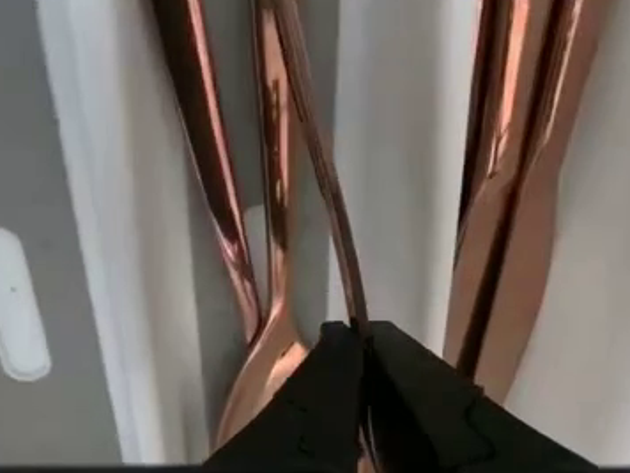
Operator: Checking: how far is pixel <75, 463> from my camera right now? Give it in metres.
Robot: 0.159 meters, roughly.
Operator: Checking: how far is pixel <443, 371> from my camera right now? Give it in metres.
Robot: 0.081 meters, roughly.
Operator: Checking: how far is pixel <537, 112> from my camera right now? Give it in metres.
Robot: 0.134 meters, roughly.
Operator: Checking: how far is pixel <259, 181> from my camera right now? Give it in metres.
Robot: 0.130 meters, roughly.
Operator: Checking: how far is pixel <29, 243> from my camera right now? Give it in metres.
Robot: 0.132 meters, roughly.
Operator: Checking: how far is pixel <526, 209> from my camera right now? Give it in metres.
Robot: 0.144 meters, roughly.
